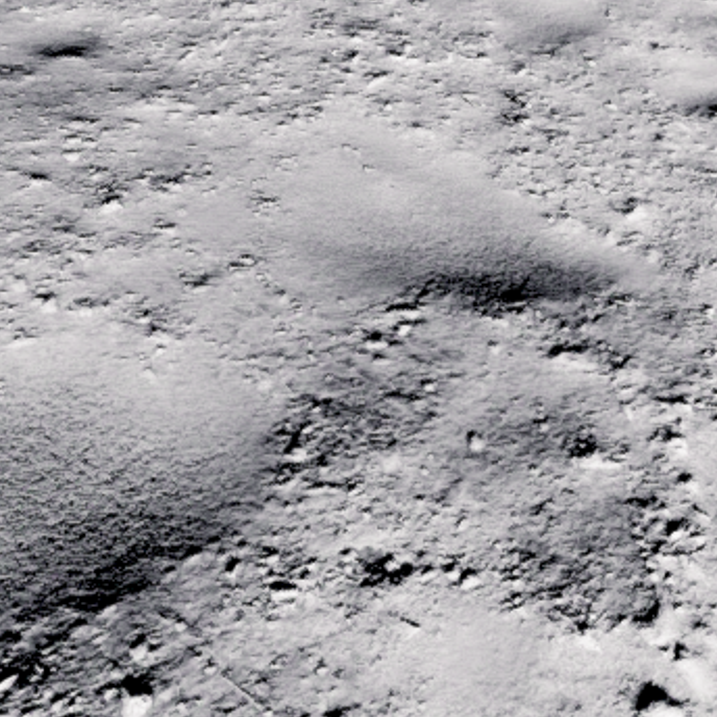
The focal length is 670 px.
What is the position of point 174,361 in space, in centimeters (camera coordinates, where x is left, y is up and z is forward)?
(60, 0, 222)

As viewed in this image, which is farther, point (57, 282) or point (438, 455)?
point (57, 282)

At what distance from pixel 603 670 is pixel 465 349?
3.44 ft

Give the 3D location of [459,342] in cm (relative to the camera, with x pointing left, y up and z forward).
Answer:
(-37, 7, 243)

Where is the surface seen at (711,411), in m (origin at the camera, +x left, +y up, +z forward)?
(-1.23, -0.17, 2.36)

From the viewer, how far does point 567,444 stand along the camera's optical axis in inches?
86.2

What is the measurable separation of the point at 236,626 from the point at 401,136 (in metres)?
2.47

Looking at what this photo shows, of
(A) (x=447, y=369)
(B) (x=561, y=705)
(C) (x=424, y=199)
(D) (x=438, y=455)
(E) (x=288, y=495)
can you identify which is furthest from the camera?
(C) (x=424, y=199)

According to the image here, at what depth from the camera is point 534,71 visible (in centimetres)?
390

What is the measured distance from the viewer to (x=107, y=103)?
3.24 meters

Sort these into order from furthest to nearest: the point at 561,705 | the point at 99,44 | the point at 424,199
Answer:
the point at 99,44
the point at 424,199
the point at 561,705

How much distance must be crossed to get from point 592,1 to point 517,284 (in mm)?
3171

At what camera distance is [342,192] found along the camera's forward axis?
297cm

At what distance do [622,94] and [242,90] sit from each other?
7.47ft

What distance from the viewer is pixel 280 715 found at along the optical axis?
5.28ft

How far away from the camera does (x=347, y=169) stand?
122 inches

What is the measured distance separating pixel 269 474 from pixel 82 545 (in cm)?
51

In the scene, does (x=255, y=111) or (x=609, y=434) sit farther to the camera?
(x=255, y=111)

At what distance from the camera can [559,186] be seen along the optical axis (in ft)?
10.5

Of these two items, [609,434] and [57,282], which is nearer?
[609,434]

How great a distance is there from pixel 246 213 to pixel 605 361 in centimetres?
155

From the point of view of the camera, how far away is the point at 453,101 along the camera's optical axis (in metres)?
3.61

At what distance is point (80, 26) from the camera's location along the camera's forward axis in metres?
3.81
